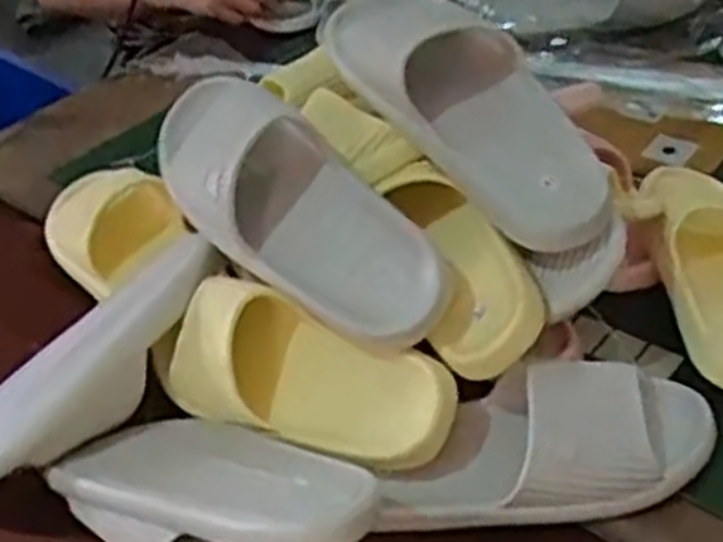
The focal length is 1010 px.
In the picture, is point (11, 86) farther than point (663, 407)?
Yes

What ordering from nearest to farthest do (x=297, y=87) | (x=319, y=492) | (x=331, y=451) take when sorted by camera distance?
(x=319, y=492) → (x=331, y=451) → (x=297, y=87)

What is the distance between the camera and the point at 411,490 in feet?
2.240

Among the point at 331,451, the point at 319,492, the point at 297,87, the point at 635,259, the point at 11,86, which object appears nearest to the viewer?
the point at 319,492

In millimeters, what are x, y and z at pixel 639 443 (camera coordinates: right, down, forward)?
(184, 114, 661)

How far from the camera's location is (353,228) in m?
0.708

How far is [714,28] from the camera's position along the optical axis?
1.139 metres

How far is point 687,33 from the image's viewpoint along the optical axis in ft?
3.750

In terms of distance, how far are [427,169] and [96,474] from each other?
0.315 m

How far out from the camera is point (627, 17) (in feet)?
3.788

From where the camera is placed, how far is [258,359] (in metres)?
0.728

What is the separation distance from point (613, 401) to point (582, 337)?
11.6 cm

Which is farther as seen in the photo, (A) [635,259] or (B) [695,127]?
(B) [695,127]

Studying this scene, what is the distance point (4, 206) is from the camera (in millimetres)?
1030

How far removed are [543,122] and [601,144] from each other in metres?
0.190

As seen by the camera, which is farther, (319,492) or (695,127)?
(695,127)

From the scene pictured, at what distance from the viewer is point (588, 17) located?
3.763 feet

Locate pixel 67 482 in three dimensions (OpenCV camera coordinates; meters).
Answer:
(-0.198, 0.143, 0.698)

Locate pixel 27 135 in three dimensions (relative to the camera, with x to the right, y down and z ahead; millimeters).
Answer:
(-371, -151, 1148)

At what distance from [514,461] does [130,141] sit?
0.591m

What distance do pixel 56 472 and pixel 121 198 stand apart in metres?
0.287

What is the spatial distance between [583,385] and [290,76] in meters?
0.414

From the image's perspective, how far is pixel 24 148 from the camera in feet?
3.677
